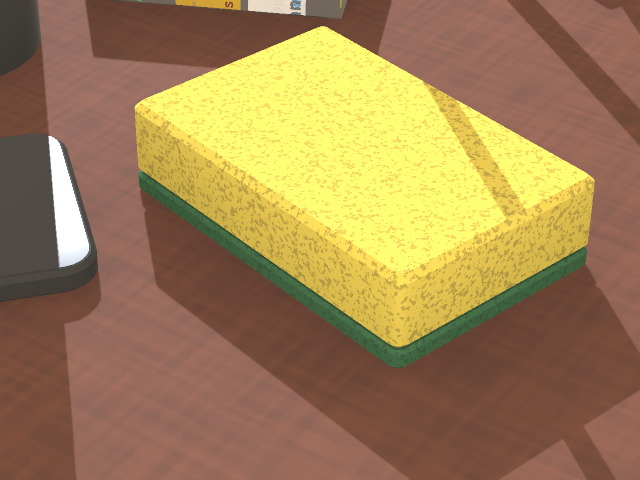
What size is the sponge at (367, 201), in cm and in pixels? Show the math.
True size ≈ 12.2 cm
Edges: (167, 89), (532, 294)
Apparent size = √((532 - 167)² + (294 - 89)²) = 419 px
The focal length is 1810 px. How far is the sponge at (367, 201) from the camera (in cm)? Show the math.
Distance from the camera = focal length · true size / apparent size = 1810 · 12.2 / 419 = 52.7 cm
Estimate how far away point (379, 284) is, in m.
0.458
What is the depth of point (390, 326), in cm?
46.2
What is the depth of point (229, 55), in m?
0.603
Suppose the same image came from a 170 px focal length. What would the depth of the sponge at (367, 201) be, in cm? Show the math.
Distance from the camera = focal length · true size / apparent size = 170 · 12.2 / 419 = 4.9 cm
